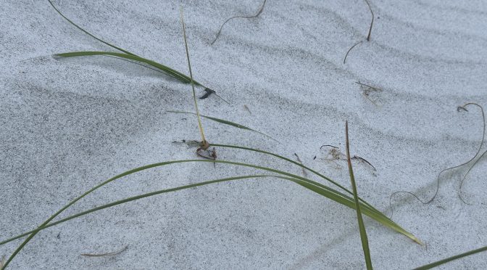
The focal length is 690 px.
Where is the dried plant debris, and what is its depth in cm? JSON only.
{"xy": [457, 166], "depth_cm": 70.2}
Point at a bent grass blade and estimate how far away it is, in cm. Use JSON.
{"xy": [226, 123], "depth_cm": 63.6}
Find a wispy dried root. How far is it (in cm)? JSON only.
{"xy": [341, 156], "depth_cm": 67.7}
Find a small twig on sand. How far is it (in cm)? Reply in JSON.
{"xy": [106, 254], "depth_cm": 57.0}
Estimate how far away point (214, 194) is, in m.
0.619
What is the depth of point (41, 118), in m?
0.619
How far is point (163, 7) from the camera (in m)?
0.757
